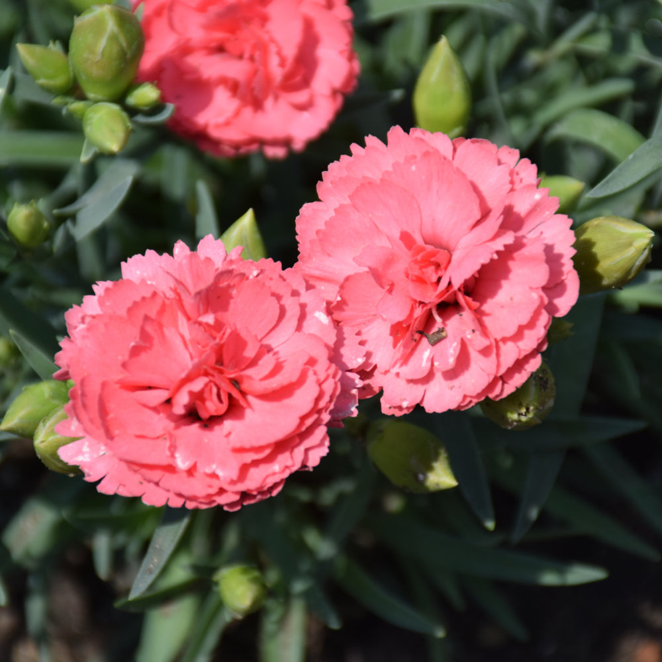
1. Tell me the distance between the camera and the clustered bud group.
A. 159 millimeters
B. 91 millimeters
A
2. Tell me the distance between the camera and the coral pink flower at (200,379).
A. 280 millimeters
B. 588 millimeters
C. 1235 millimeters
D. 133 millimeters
D
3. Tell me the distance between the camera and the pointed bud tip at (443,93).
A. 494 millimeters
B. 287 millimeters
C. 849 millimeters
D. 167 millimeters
D
